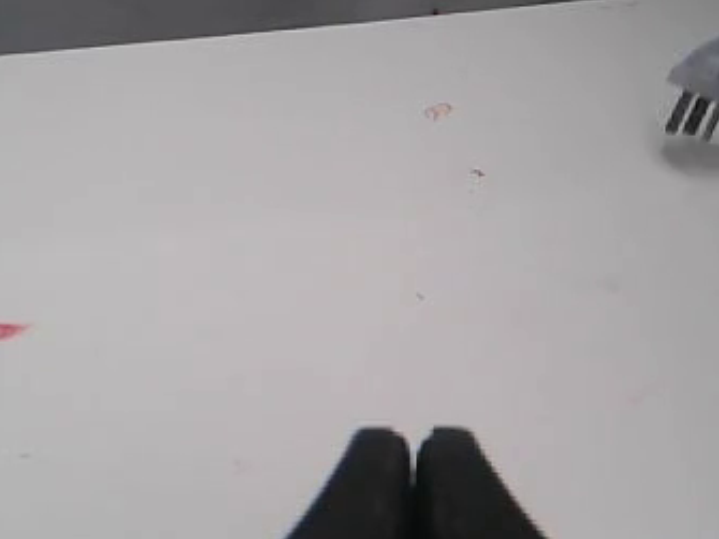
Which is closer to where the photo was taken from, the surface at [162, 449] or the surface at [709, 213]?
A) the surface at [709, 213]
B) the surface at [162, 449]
B
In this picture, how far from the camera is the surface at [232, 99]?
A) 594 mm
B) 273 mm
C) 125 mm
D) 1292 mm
A
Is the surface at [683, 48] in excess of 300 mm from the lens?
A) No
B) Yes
B
